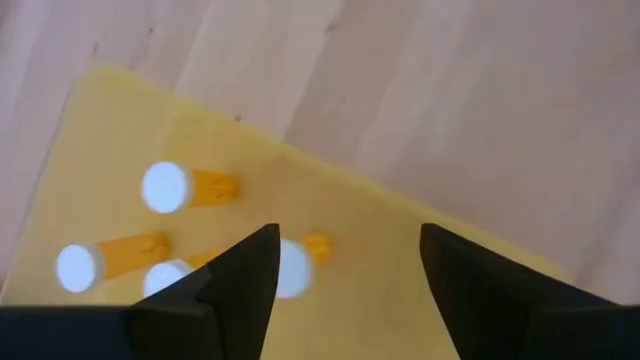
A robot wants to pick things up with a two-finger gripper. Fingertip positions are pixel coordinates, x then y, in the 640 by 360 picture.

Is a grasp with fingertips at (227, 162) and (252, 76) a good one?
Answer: No

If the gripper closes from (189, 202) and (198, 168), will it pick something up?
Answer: No

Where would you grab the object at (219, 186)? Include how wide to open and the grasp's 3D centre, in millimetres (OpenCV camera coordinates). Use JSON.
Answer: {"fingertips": [[199, 148], [200, 228]], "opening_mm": 47, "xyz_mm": [-72, 3, 190]}

